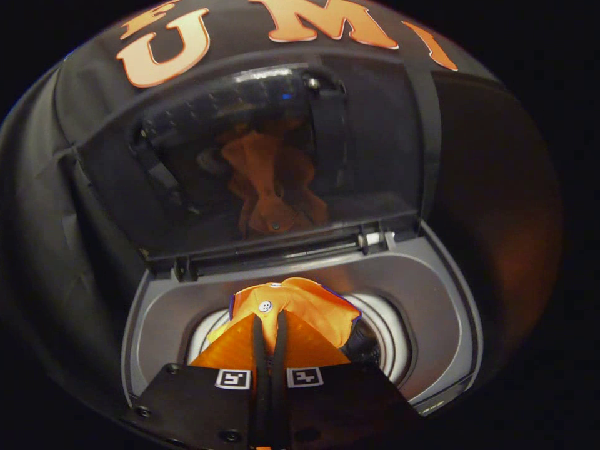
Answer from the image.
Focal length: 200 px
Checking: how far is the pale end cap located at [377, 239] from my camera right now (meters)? 0.205 m
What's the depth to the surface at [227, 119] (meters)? 0.144 m
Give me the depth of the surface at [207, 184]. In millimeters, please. 178 mm
